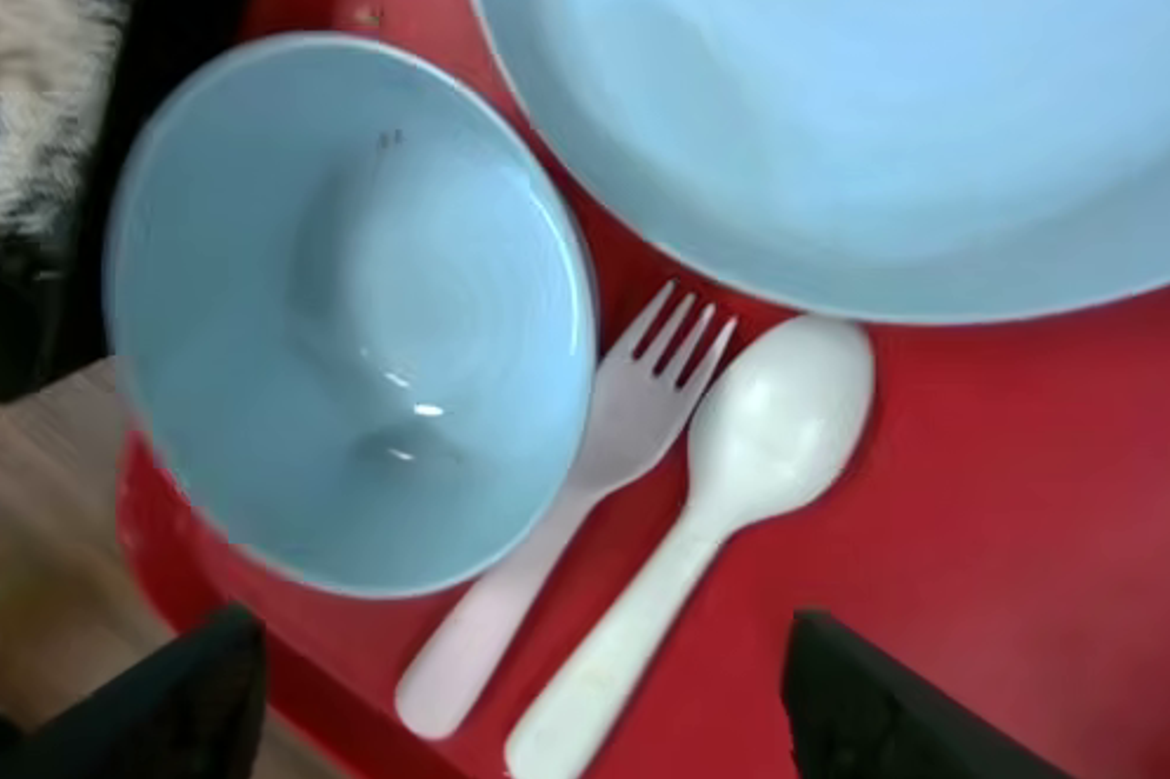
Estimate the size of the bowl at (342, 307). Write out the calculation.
True size: about 12.0 cm
Edges: (350, 38), (350, 594)
Size in the image = 594 - 38 = 556 px
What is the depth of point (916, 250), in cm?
16.0
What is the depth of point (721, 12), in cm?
16.3
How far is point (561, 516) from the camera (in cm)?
20.4
